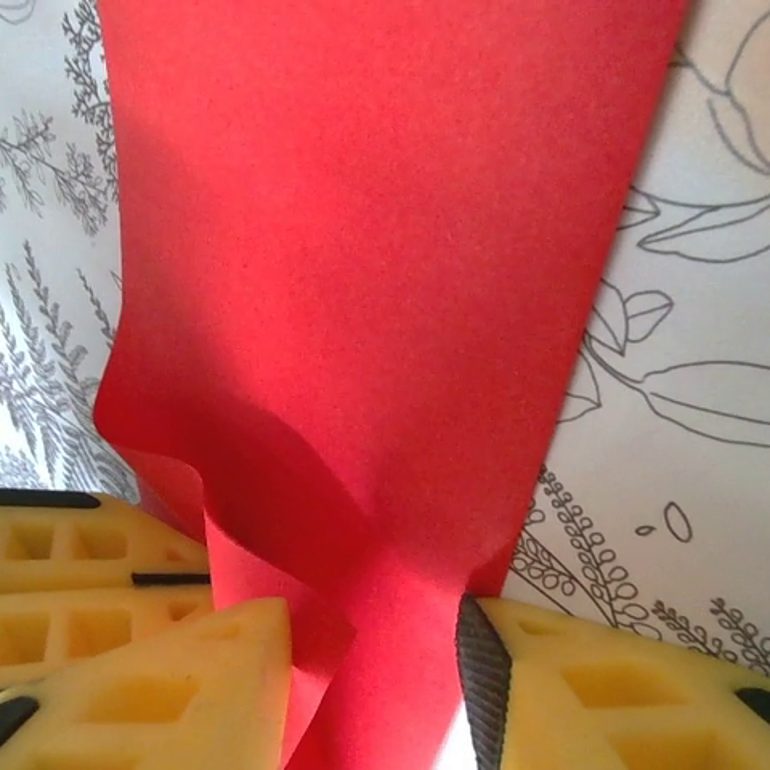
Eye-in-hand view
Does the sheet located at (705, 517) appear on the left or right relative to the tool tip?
right
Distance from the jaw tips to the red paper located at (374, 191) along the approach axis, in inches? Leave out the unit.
0.5
